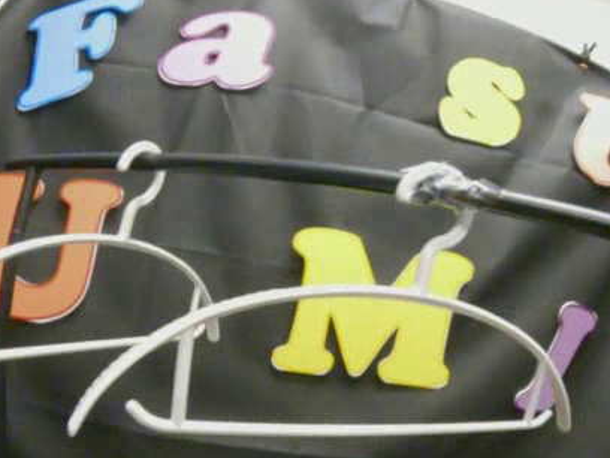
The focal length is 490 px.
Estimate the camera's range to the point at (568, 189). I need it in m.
About 0.853 m.
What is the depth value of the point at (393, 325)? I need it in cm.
About 80.1 cm.
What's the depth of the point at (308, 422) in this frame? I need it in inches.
About 30.2 in.
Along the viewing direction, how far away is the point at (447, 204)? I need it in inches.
About 10.8 in.
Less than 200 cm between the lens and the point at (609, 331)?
Yes.
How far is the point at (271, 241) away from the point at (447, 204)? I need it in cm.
About 55.1 cm.
